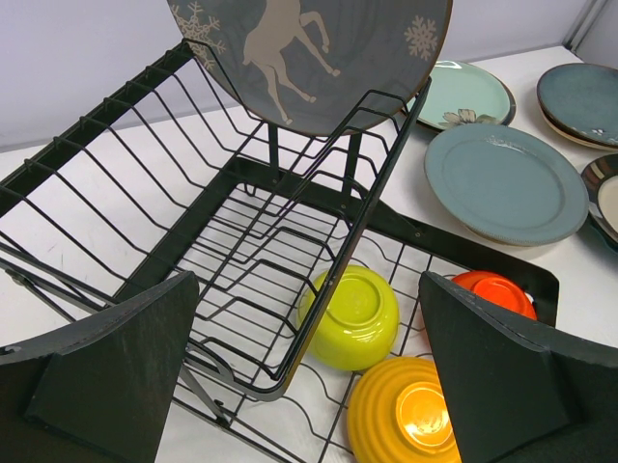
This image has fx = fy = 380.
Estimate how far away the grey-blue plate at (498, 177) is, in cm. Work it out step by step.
True span ≈ 22.2 cm
Edges: (430, 146), (584, 223)
Span in the image = √((584 - 430)² + (223 - 146)²) = 172 px
Depth = focal length · true span / span in the image = 380 · 22.2 / 172 = 49.0 cm
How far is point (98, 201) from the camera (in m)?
0.533
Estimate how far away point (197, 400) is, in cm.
37.7
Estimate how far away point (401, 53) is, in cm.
24.4
